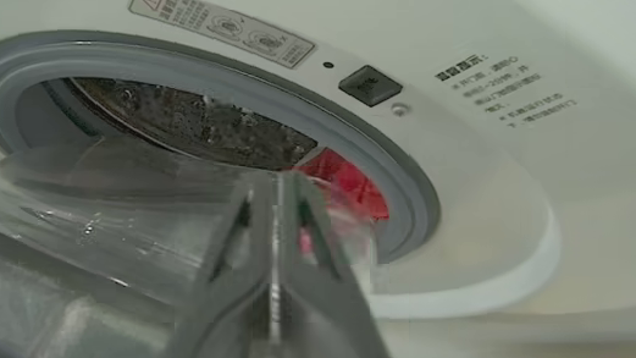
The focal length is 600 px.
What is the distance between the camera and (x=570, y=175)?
278 mm

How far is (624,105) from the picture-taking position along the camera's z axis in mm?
225

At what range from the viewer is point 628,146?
24.8cm

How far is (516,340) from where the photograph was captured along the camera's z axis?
1.791ft

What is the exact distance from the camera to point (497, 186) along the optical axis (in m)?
0.332
